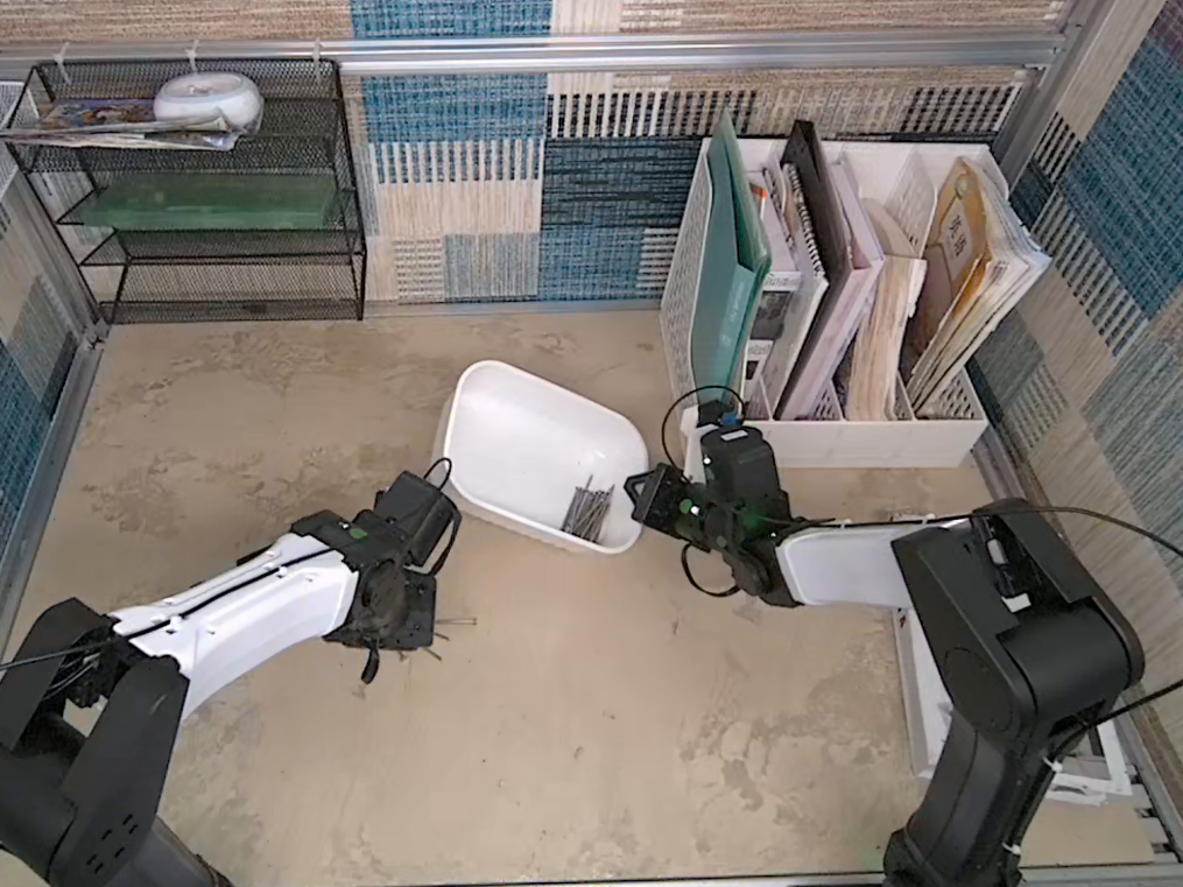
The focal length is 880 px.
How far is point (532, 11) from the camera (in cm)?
94.1
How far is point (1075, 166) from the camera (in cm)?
97.6
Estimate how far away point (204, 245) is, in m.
1.176
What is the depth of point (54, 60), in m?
0.926
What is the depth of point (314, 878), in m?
0.791
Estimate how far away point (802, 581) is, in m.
0.712
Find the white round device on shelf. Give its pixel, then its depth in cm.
(195, 97), 91.1 cm
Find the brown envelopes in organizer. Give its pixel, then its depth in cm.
(984, 262), 90.8 cm
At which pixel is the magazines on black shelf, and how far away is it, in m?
(211, 114), 0.803 m
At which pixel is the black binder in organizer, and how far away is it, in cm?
(803, 157), 94.3 cm
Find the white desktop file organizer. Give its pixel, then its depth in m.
(829, 305), 0.869 m
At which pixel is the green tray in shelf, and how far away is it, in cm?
(218, 204), 96.3 cm
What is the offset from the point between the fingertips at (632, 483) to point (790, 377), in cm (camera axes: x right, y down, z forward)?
16.4, -11.9, -4.3
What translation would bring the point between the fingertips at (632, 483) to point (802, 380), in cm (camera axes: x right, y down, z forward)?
17.5, -11.6, -4.9
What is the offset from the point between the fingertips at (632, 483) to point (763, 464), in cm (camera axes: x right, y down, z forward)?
7.9, -3.9, -21.9
